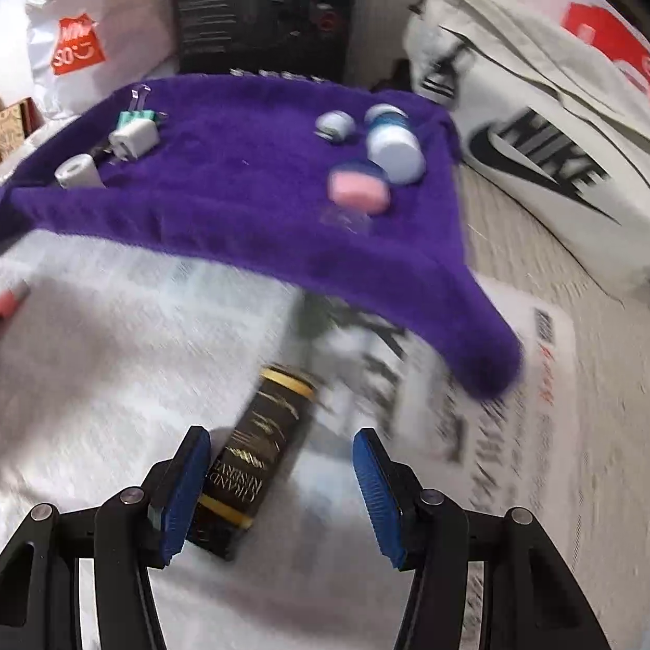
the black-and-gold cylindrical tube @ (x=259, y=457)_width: 2 cm.
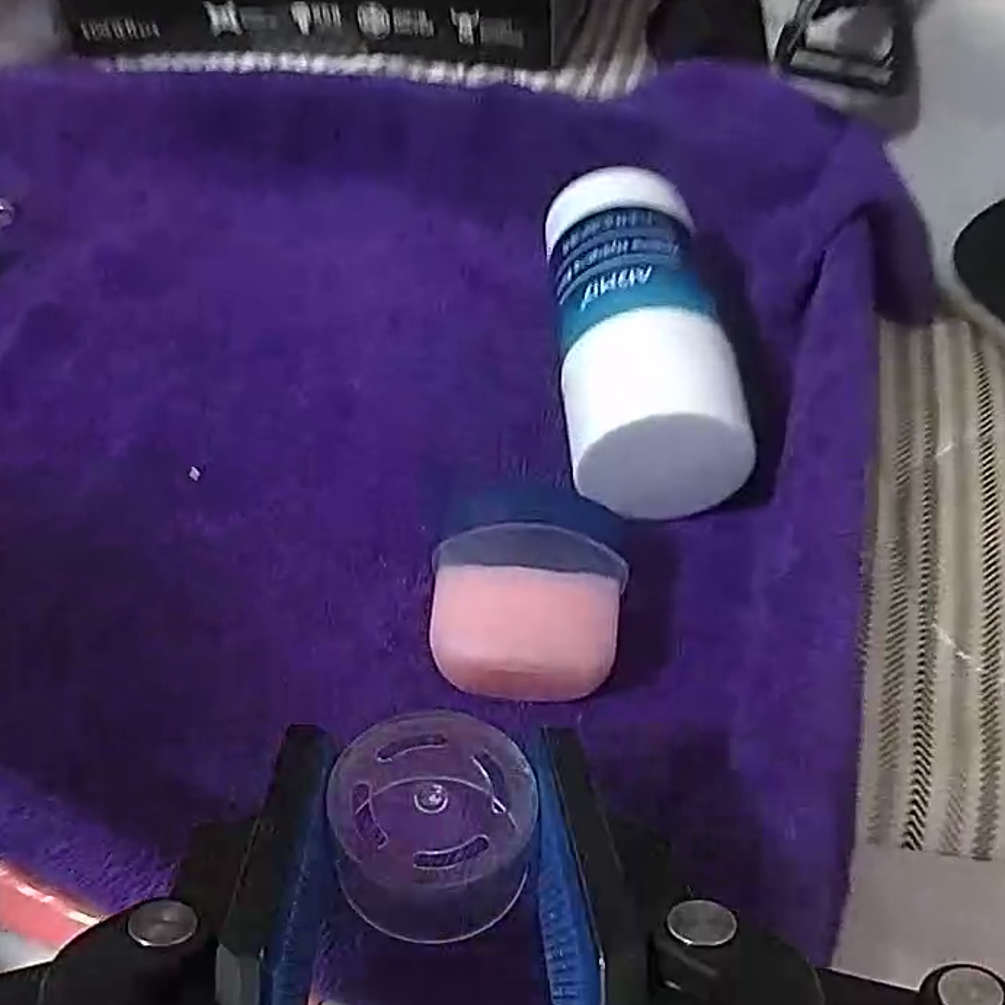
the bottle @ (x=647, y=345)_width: 3 cm.
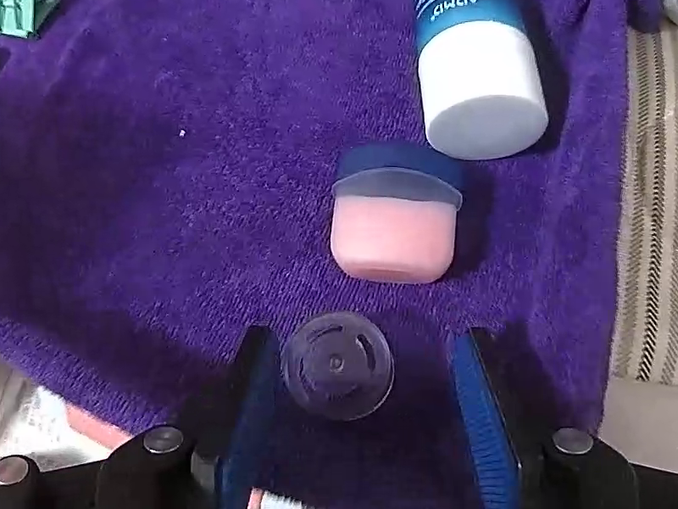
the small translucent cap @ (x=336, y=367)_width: 3 cm.
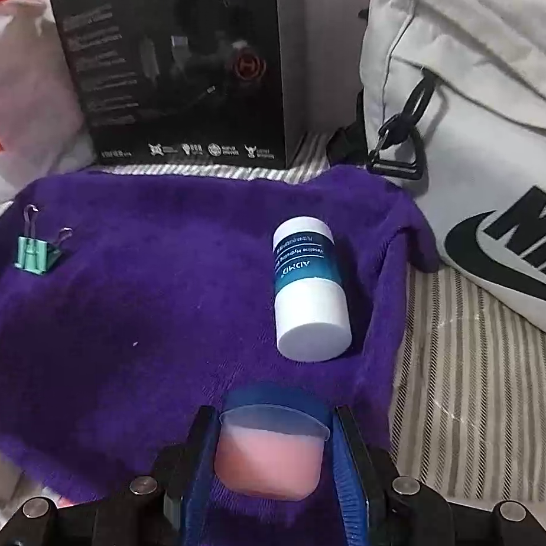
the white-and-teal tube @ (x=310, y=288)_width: 3 cm.
